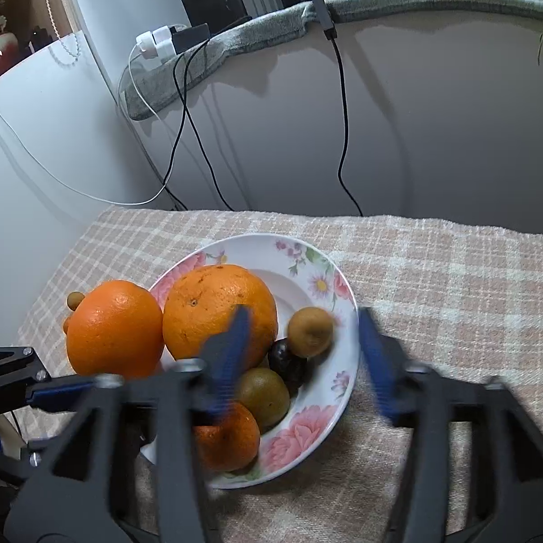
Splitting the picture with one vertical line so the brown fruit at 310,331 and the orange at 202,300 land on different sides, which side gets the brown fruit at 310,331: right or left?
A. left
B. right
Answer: B
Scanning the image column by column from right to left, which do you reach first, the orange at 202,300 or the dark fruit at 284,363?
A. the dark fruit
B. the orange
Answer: A
